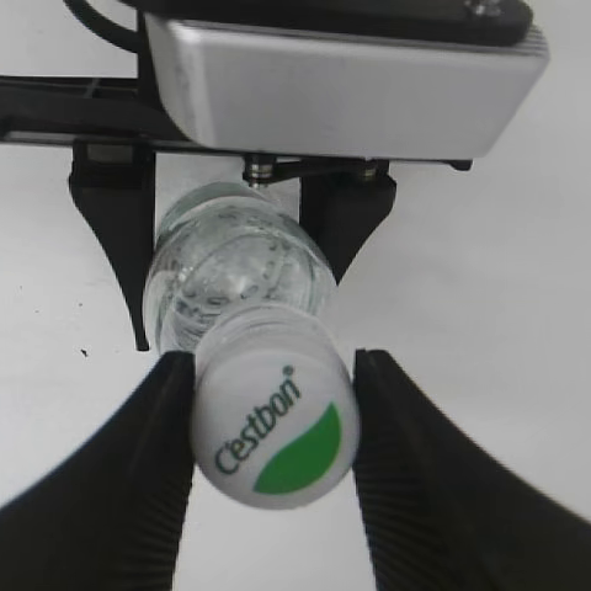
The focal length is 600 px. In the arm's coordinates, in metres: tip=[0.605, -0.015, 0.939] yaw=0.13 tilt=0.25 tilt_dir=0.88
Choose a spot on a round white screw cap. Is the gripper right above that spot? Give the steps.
Round white screw cap: pixel (272, 425)
Spot straight below the gripper: (276, 399)
Offset right in the image ≈ -0.004 m
Offset up in the image ≈ 0.003 m
Image right, in the arm's axes = (cos(yaw), sin(yaw)) = (cos(0.13), sin(0.13)) = (0.992, 0.130)
Image up, in the arm's axes = (-sin(yaw), cos(yaw)) = (-0.130, 0.992)
Move = offset right × image right + offset up × image up = -0.004 × (0.992, 0.130) + 0.003 × (-0.130, 0.992) = (-0.004, 0.002) m
Target = tip + move = (0.605, -0.015) + (-0.004, 0.002) = (0.601, -0.013) m
Length of the move = √((-0.004)² + 0.002²) = 0.004 m
Lined up (within 0.02 m)? 0.004 < 0.02, so yes
